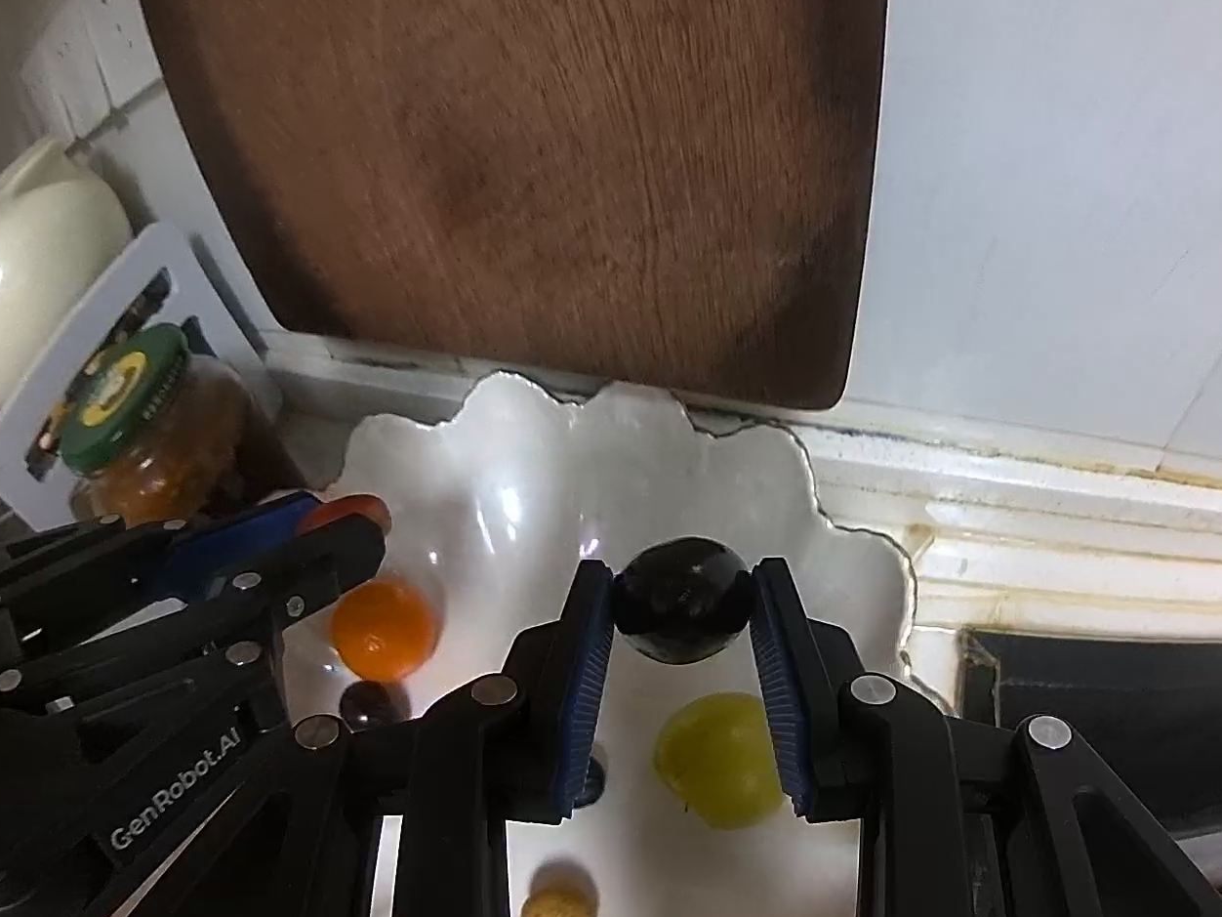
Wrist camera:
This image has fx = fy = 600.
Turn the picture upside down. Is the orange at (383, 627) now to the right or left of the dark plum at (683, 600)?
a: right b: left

a

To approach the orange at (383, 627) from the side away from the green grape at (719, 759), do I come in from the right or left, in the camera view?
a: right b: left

b

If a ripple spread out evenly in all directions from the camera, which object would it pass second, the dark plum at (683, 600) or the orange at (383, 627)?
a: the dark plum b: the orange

b

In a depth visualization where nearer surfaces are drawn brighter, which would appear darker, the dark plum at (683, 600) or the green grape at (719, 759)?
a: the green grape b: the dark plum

a

